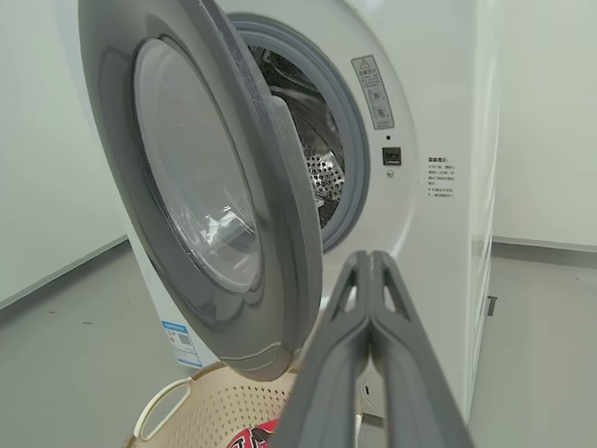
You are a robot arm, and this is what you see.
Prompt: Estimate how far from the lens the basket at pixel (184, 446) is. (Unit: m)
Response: 0.593 meters

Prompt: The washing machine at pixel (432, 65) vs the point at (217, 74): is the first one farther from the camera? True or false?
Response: true

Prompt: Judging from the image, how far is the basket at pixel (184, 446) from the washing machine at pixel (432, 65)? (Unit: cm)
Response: 63.6 centimeters

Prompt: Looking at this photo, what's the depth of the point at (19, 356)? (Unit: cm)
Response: 105.9 centimeters

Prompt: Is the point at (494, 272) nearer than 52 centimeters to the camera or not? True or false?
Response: false

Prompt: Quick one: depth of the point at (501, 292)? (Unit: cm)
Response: 94.9 centimeters

